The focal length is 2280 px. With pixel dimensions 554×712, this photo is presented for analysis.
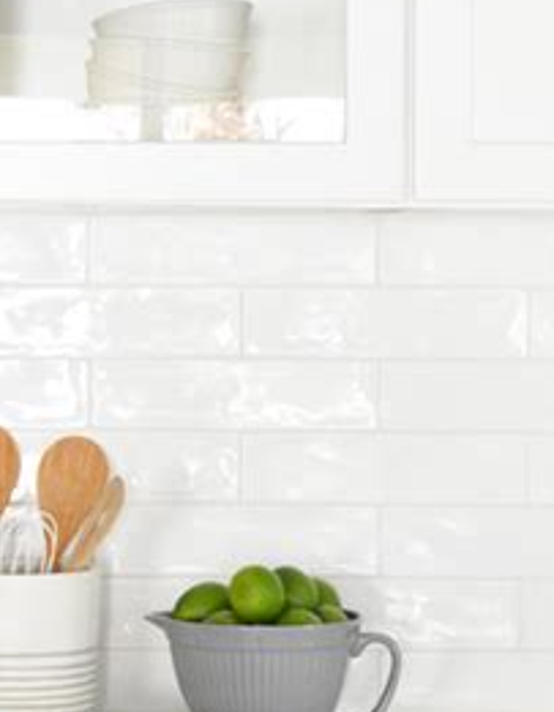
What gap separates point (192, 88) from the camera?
240 cm

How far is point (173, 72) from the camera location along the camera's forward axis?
2399 millimetres

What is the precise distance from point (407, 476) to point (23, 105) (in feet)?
2.18

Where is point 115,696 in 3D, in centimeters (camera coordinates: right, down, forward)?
(-19, 40, 267)

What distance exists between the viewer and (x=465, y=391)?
269 cm

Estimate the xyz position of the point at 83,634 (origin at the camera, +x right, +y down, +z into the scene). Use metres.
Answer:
(-0.21, 0.30, 2.47)

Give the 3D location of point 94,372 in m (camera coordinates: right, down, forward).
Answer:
(-0.22, 0.02, 2.68)

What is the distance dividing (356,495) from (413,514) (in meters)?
0.07

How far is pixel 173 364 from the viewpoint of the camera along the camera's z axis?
2.68 meters

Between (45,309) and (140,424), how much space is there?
176 millimetres

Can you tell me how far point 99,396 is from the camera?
2.68 metres

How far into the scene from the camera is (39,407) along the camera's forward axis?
8.77ft

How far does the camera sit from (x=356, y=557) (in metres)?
2.69

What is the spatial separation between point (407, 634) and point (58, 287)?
579 millimetres

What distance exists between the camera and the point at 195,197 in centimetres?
238

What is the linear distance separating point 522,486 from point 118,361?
0.50 m

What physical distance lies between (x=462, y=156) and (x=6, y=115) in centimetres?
48

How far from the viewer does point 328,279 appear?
269cm
